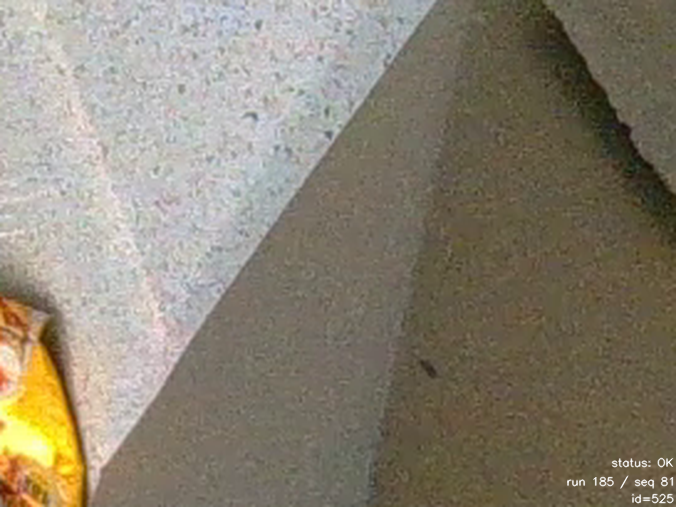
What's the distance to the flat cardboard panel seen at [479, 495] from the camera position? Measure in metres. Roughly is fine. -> 0.10 m
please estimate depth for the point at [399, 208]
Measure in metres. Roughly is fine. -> 0.13 m
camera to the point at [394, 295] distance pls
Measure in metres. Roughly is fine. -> 0.12 m
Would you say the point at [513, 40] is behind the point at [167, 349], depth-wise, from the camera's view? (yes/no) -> no
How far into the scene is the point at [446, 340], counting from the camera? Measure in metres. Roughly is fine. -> 0.11 m
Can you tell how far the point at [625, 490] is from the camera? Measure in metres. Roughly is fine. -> 0.11 m
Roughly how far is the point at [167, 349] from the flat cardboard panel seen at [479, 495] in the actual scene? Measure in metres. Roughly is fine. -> 0.31 m
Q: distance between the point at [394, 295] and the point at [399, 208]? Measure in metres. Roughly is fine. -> 0.02 m
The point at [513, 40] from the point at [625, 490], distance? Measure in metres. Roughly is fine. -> 0.07 m
